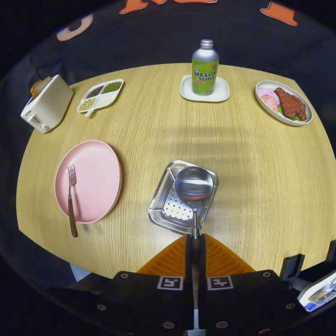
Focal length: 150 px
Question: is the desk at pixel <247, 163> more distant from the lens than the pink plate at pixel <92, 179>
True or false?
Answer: false

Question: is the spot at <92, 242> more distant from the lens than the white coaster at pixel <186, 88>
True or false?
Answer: false

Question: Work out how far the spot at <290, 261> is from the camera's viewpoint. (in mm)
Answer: Its depth is about 182 mm.

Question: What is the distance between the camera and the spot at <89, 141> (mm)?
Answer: Estimated at 337 mm.

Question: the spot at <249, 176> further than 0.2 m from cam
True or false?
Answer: true

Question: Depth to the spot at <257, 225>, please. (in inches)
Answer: It's 9.6 in away.

